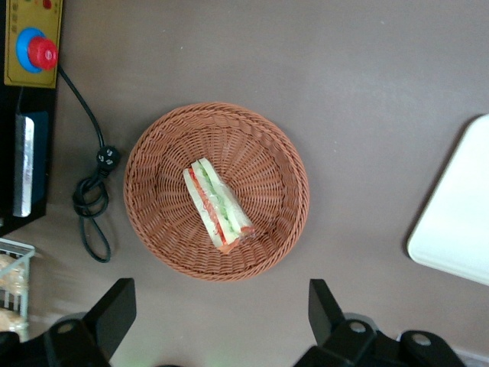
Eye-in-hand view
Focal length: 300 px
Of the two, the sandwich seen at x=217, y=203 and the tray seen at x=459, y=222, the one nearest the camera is the sandwich.
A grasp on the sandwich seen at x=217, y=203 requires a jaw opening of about six centimetres.
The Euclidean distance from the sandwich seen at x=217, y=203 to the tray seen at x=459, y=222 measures forty-one centimetres.
